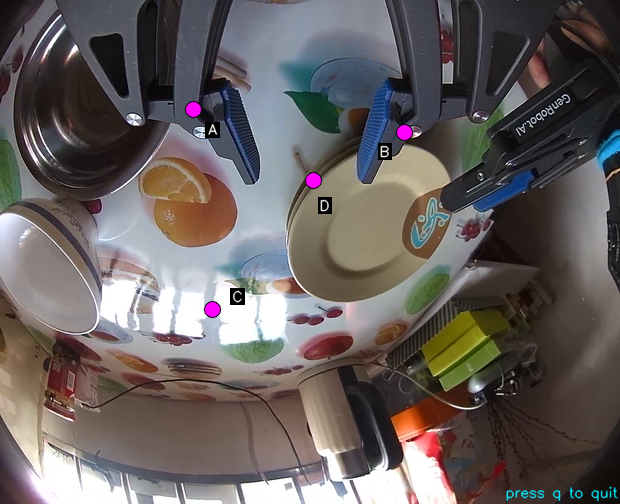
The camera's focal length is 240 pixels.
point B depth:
3.0in
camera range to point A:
2.5in
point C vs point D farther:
Point C
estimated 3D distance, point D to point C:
6.9in
